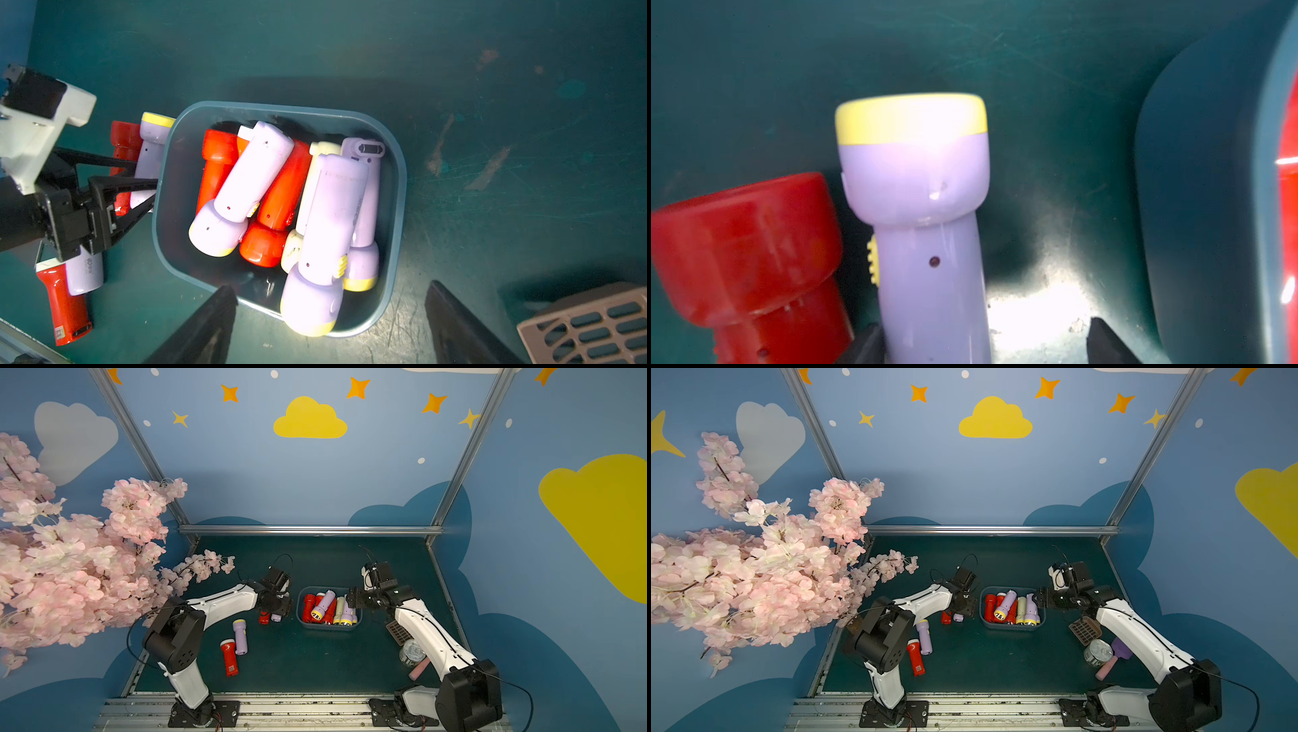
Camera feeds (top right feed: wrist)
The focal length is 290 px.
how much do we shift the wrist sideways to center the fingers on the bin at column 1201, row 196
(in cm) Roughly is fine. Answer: Approximately 5 centimeters to the right.
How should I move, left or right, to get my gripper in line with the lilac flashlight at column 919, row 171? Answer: That's left.
